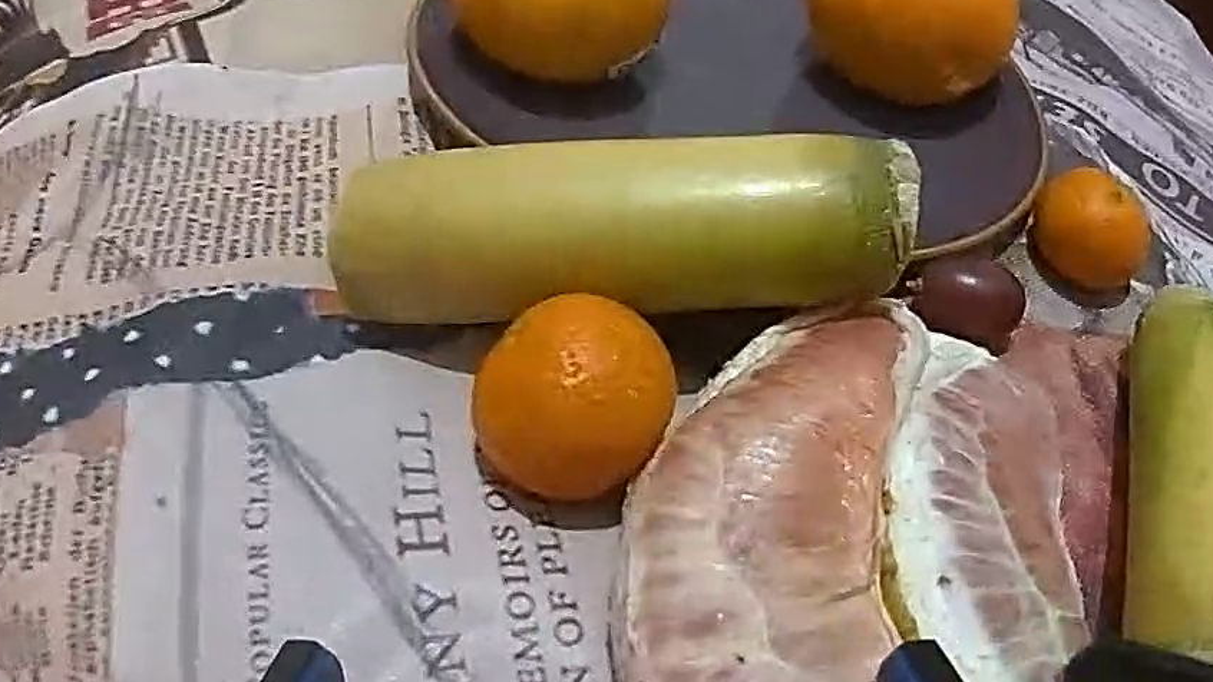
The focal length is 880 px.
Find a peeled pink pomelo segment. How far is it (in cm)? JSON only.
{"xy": [752, 629], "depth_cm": 12.6}
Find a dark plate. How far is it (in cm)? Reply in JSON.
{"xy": [727, 66], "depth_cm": 26.1}
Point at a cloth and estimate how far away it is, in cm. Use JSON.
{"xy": [19, 442], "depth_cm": 14.8}
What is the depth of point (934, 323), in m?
0.19
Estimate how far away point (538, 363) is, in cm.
14.7
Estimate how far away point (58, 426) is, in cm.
15.1
